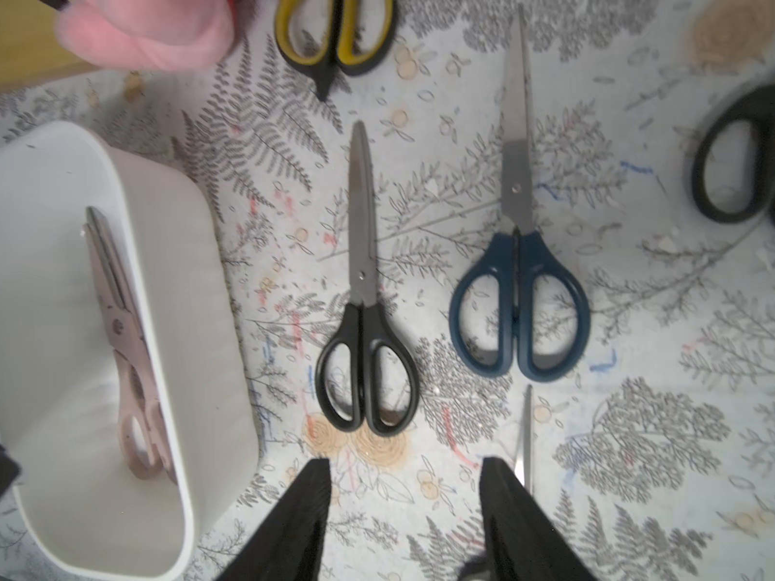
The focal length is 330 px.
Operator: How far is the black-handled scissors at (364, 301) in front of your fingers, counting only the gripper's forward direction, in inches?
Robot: 4.2 inches more.
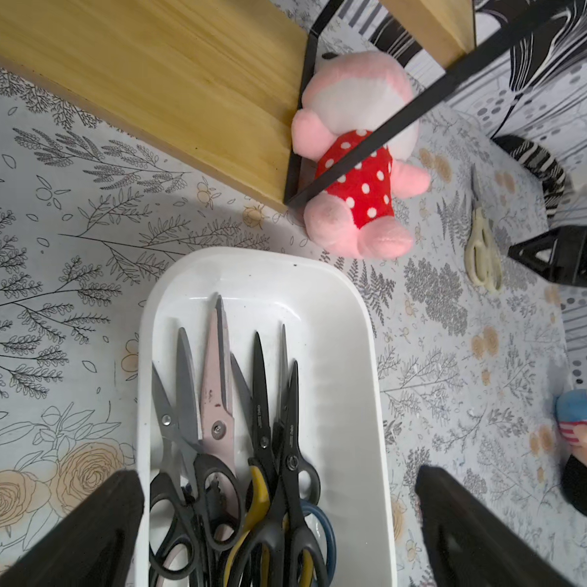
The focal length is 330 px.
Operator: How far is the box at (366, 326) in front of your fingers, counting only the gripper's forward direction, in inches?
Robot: 5.9 inches more.
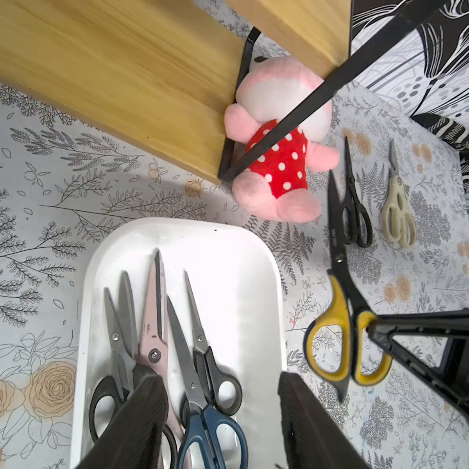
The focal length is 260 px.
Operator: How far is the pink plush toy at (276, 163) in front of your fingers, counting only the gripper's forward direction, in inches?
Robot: 8.5 inches more.
